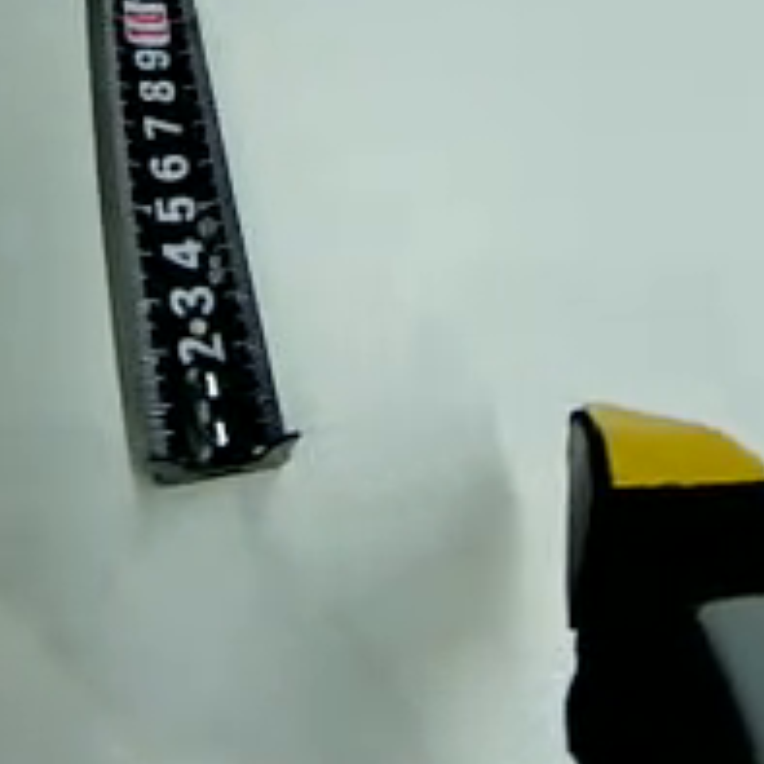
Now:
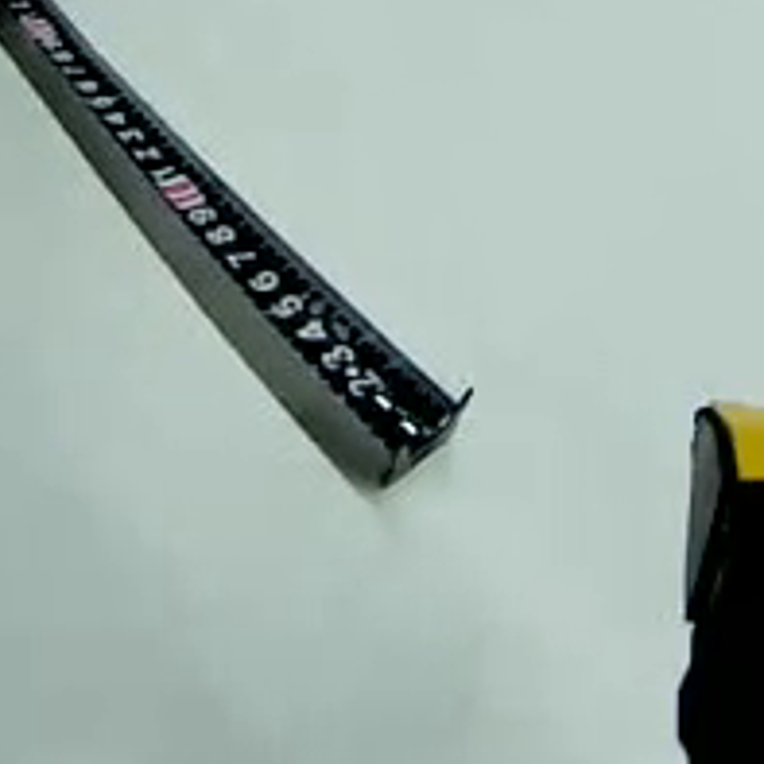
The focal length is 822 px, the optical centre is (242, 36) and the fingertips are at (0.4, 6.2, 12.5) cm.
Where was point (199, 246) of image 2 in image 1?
[122, 100]
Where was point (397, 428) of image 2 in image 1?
[209, 429]
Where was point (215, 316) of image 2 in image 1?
[103, 194]
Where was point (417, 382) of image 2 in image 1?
[257, 383]
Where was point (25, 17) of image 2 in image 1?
out of view
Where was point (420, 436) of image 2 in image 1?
[230, 452]
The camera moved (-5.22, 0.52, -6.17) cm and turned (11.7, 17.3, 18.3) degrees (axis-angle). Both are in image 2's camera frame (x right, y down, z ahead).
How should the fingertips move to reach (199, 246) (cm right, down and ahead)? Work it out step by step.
Same point in image 1: (122, 100)
Lens distortion: small
Corrected for the turn = (122, 100) rotated by (-11.7, -17.3, -18.3) degrees = (-100, 370)
Shift in x = -100 - 199 = -299 px
Pixels from centre = -100 - 242 = -342 px
Depth = (focal length * move right - pixels from centre * move ahead) / shift = (822 * (-5.22) - (-342) * (-6.17)) / (-299) = (-4290.84 - 2110.14) / (-299) = -6400.98 / (-299) = 21.4 cm
Right of the camera = (x - centre x) * depth / focal length = (199 - 242) * 21.4 / 822 = -1.1 cm
Down from the camera = (y - centre y) * depth / focal length = (246 - 36) * 21.4 / 822 = 5.5 cm
From the fingertips = (right, down, depth) - fingertips = (-1.1, 5.5, 21.4) - (0.4, 6.2, 12.5) = (-1.5, -0.7, 8.9) cm
Would the fingertips close on that exact spot? no
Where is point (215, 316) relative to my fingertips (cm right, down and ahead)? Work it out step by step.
Same point in image 1: (103, 194)
Lens distortion: small
Corrected for the turn = (103, 194) rotated by (-11.7, -17.3, -18.3) degrees = (-92, 489)
Shift in x = -92 - 215 = -307 px
Pixels from centre = -92 - 242 = -334 px
Depth = (focal length * move right - pixels from centre * move ahead) / shift = (822 * (-5.22) - (-334) * (-6.17)) / (-307) = (-4290.84 - 2060.78) / (-307) = -6351.62 / (-307) = 20.7 cm
Right of the camera ≈ -0.7 cm
Down from the camera ≈ 7.3 cm
From the fingertips = (right, down, depth) - fingertips = (-0.7, 7.3, 20.7) - (0.4, 6.2, 12.5) = (-1.1, 1.1, 8.2) cm
Would the fingertips close on that exact spot? no
